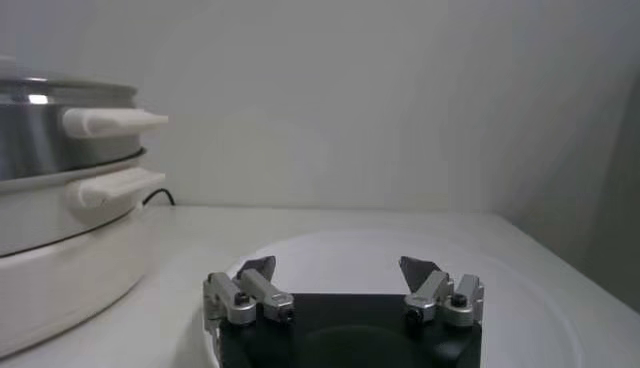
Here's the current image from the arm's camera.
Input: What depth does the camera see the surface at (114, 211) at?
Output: 33 cm
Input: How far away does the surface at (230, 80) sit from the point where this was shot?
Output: 60 cm
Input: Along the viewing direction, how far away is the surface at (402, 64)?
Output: 57 cm
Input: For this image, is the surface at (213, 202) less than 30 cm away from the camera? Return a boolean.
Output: False
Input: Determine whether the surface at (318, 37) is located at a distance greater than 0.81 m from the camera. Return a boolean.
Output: False
